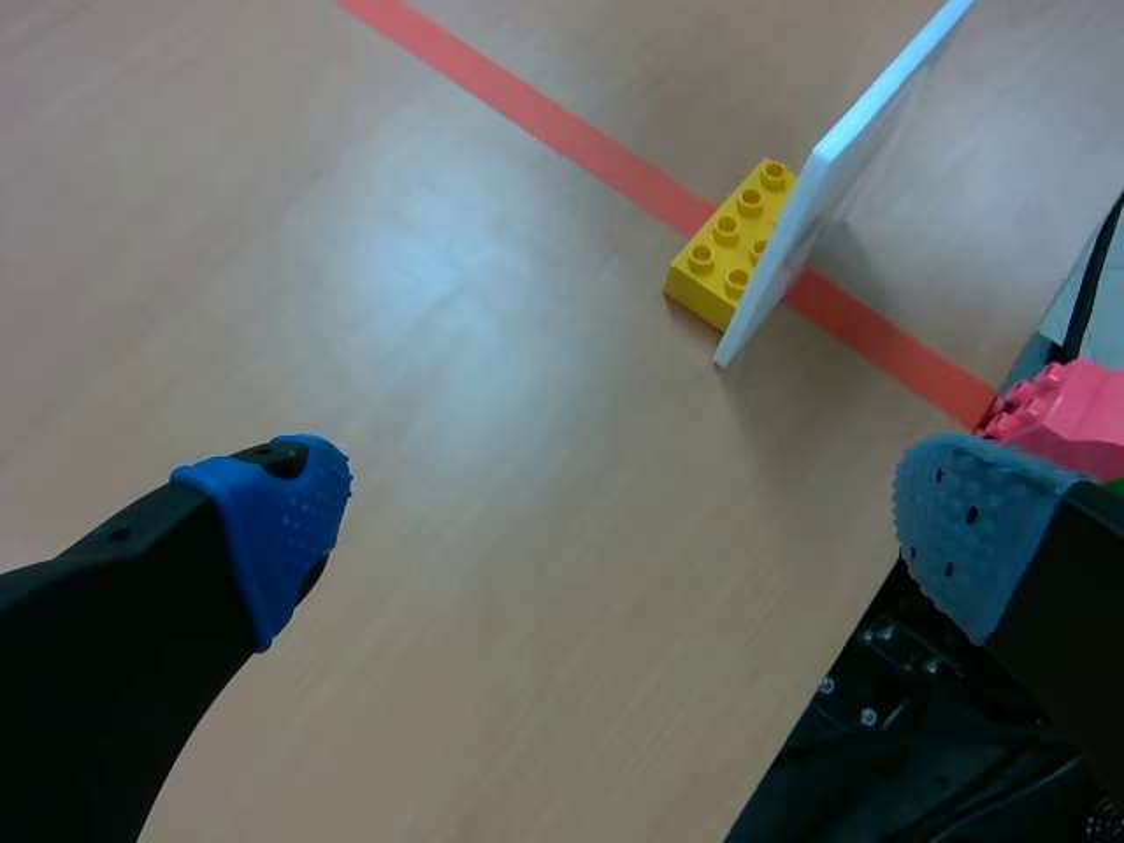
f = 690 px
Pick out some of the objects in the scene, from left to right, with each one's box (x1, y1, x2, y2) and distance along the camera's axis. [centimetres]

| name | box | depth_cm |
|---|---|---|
| yellow toy brick | [664, 158, 797, 332] | 25.0 |
| white flat panel | [715, 0, 975, 365] | 16.9 |
| pink toy brick | [976, 360, 1124, 481] | 22.0 |

